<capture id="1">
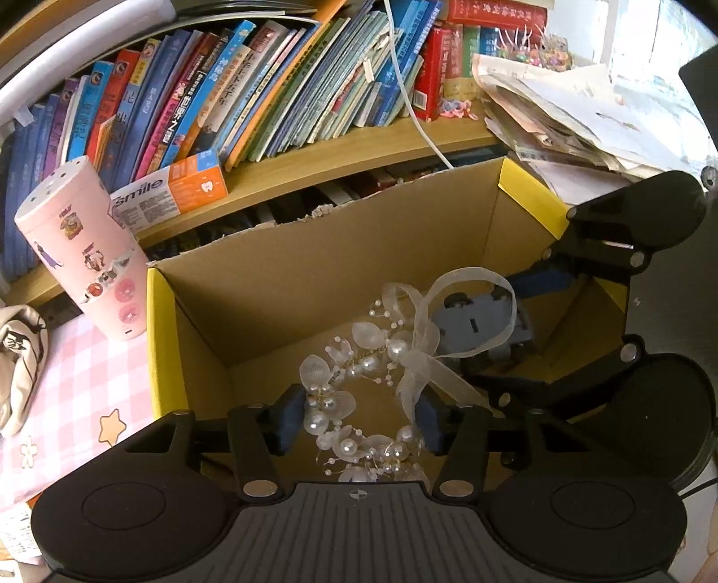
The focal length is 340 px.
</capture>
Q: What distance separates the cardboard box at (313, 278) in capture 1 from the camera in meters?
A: 0.214 m.
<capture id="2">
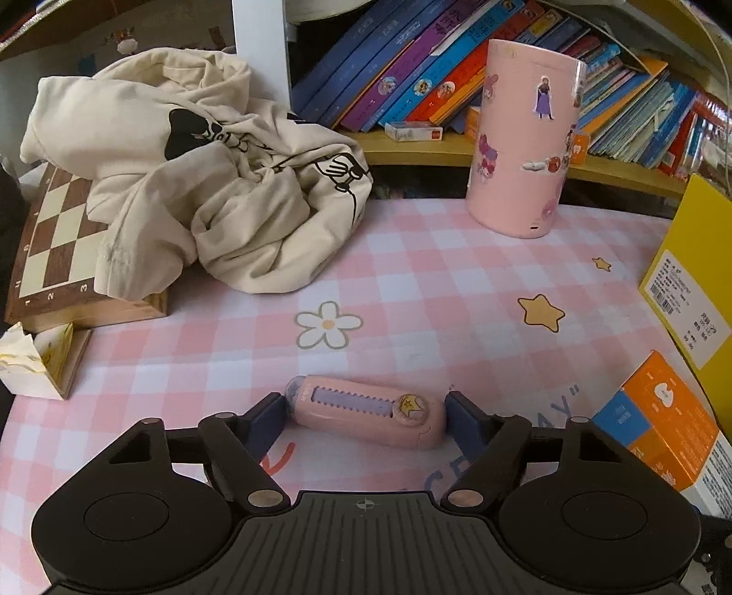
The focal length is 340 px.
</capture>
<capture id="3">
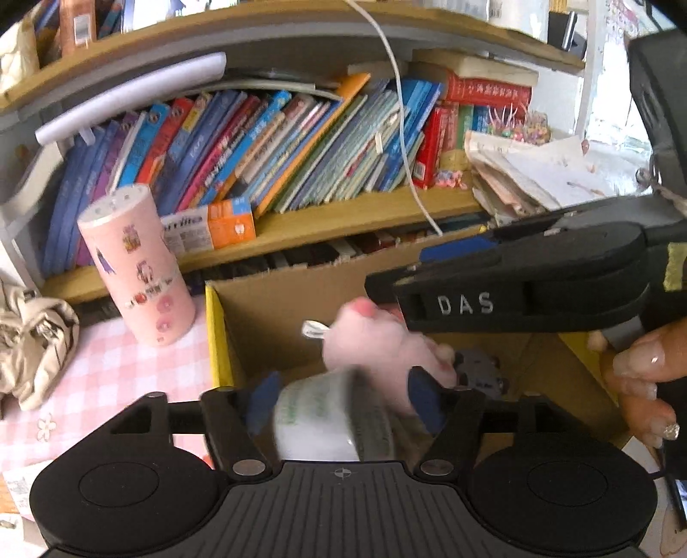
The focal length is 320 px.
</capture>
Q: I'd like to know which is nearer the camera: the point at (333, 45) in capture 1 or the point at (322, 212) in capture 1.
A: The point at (322, 212) in capture 1.
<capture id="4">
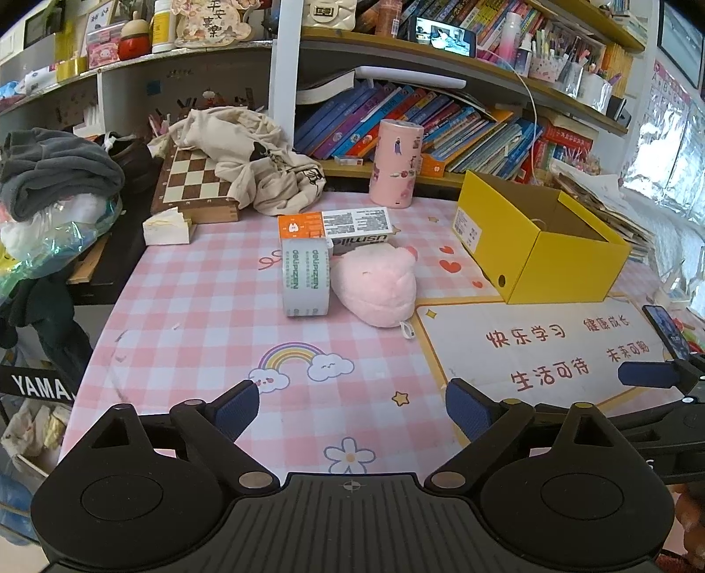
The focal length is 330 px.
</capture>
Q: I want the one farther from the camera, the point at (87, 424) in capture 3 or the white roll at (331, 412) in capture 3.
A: The point at (87, 424) in capture 3.
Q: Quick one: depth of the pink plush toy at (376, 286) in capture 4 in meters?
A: 0.321 m.
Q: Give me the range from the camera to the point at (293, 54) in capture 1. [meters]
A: 0.281 m.
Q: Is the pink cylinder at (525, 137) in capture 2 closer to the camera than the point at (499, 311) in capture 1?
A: No.
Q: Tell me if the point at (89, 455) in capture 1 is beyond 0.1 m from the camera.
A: Yes.
